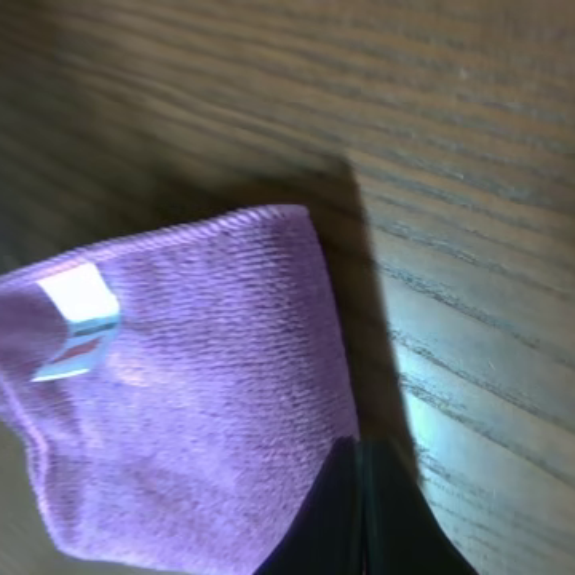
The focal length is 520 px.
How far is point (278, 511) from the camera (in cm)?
15.7
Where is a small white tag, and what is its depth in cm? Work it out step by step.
Position in the image: (79, 293)
Edge pixels: (74, 374), (81, 265)
Apparent size = sqrt((81 - 74)**2 + (374 - 265)**2) = 109 px
True size ~ 3.4 cm
Depth = focal length * true size / apparent size = 520 * 3.4 / 109 = 16.2 cm
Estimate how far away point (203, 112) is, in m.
0.172
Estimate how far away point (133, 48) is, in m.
0.179
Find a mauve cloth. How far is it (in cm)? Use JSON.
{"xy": [178, 440], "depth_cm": 16.3}
